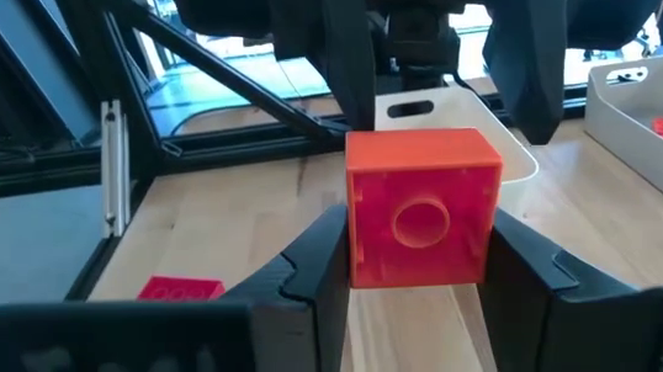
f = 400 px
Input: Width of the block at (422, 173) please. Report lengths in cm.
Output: 3.1 centimeters.
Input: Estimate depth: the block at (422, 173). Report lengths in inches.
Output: 3.2 inches.
